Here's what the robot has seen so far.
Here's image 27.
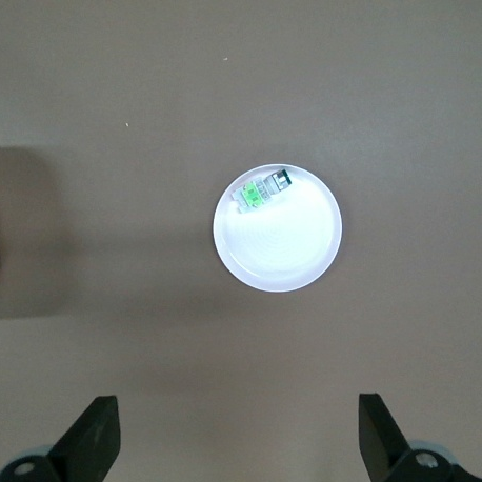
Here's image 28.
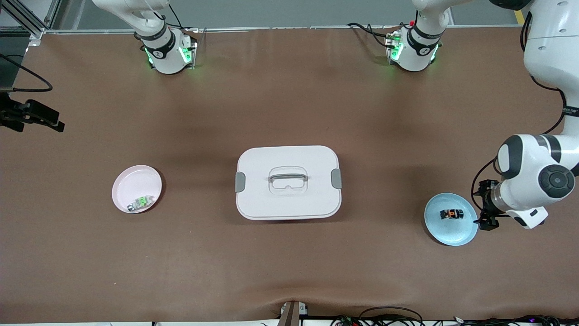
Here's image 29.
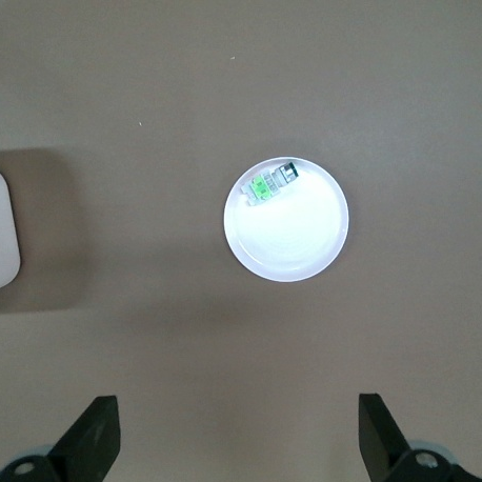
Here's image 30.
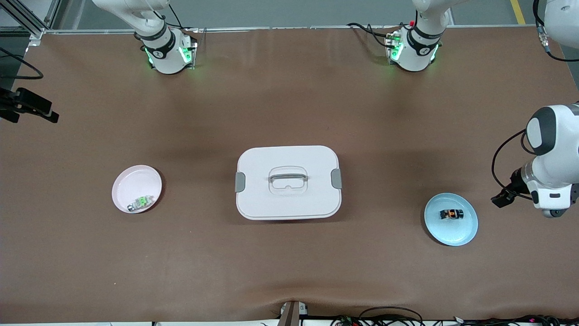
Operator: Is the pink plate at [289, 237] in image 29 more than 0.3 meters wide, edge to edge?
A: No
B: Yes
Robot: A
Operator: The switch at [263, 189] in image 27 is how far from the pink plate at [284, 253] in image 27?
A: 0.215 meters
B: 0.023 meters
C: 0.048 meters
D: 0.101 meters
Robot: D
